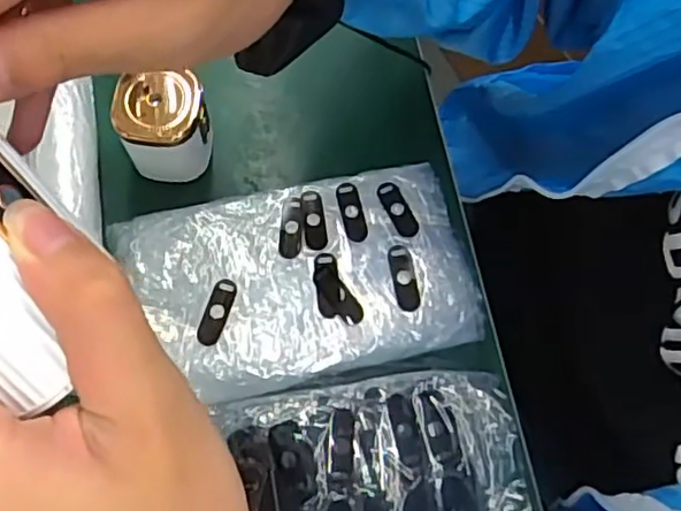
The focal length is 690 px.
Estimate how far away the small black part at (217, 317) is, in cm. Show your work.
Opposite edges: (229, 279), (203, 346)
Actual size ≈ 4.3 cm
Size in the image = √((229 - 203)² + (346 - 279)²) = 72 px
Distance from the camera = focal length · actual size / size in the image = 690 · 4.3 / 72 = 41.2 cm
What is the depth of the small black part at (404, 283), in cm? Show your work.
Opposite edges: (397, 246), (411, 313)
Actual size ≈ 4.2 cm
Size in the image = √((411 - 397)² + (313 - 246)²) = 68 px
Distance from the camera = focal length · actual size / size in the image = 690 · 4.2 / 68 = 42.6 cm
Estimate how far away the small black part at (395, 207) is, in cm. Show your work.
Opposite edges: (383, 183), (414, 236)
Actual size ≈ 4.0 cm
Size in the image = √((414 - 383)² + (236 - 183)²) = 61 px
Distance from the camera = focal length · actual size / size in the image = 690 · 4.0 / 61 = 45.2 cm
